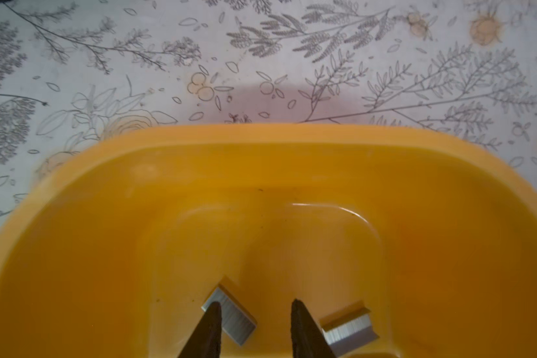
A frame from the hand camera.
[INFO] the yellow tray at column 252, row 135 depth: 61 millimeters
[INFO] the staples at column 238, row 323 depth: 110 millimeters
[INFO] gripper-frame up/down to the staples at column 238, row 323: 18 millimeters down
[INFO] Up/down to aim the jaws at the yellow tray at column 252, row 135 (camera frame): Up
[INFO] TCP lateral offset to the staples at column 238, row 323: 8 millimeters to the left
